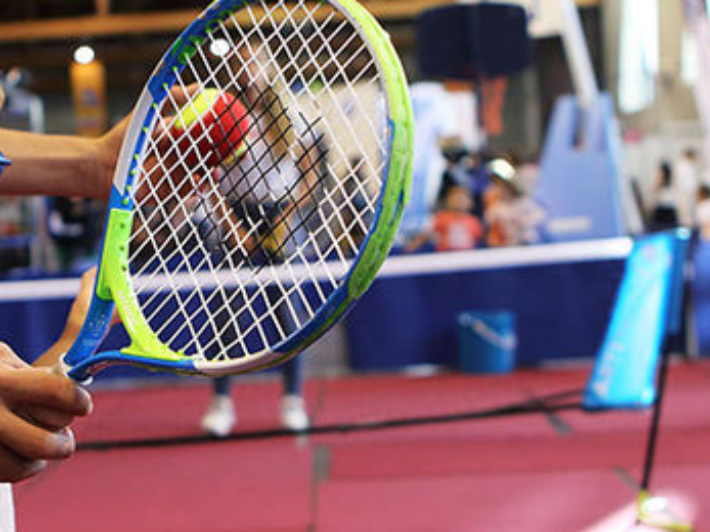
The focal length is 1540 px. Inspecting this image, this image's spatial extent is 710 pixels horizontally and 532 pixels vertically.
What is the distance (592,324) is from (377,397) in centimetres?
188

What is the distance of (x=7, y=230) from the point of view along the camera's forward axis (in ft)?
47.9

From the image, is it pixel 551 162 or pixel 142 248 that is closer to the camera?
pixel 142 248

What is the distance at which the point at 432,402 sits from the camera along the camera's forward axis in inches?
352

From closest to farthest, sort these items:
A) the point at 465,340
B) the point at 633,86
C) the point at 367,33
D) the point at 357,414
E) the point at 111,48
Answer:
the point at 367,33 < the point at 357,414 < the point at 465,340 < the point at 633,86 < the point at 111,48

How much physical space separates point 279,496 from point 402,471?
0.74 metres

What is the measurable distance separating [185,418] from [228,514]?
3.18 m

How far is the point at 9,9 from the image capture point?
983 inches

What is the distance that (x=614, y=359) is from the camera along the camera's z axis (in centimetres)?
498

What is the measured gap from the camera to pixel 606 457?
6561mm

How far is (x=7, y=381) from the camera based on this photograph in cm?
105

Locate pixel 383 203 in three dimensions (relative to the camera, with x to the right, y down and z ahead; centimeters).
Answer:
(2, -6, 141)

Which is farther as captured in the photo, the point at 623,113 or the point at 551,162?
the point at 623,113

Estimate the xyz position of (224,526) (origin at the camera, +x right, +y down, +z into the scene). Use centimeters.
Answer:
(-45, 88, 521)

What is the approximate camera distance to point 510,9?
1081cm

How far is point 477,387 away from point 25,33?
14.5 metres

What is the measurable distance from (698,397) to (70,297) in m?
3.47

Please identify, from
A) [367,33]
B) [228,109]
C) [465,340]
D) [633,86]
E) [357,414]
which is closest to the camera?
[367,33]

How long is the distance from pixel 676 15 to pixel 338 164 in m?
17.7

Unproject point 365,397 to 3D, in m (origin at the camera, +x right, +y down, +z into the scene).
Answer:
(0.05, 0.79, 9.30)

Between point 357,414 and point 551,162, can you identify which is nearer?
point 357,414

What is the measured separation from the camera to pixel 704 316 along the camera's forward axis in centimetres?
1092

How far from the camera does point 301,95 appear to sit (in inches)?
73.4
